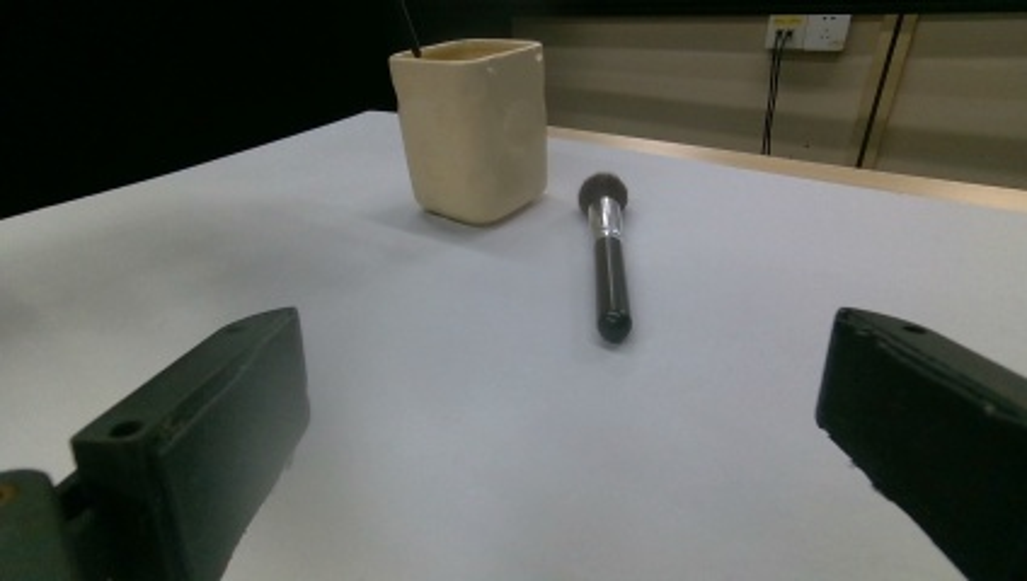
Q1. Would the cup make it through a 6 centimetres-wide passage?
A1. no

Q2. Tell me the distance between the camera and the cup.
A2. It's 32.2 centimetres away.

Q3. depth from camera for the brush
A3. About 28.0 centimetres from the camera.

